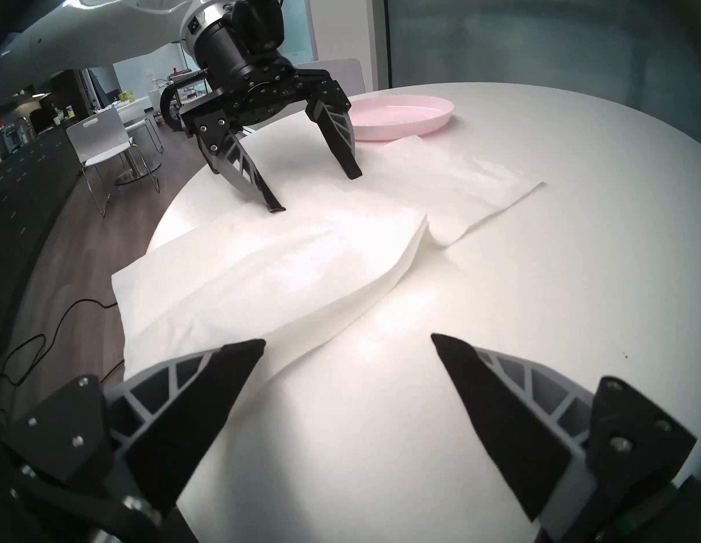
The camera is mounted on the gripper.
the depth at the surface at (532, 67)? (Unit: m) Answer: 0.700 metres
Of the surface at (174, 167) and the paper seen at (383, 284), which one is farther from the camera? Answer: The surface at (174, 167)
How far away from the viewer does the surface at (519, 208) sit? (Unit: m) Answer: 0.196 metres
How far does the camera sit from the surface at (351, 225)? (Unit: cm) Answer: 19.7 centimetres
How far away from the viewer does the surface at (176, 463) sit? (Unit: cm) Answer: 6.0 centimetres
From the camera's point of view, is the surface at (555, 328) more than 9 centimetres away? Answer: Yes
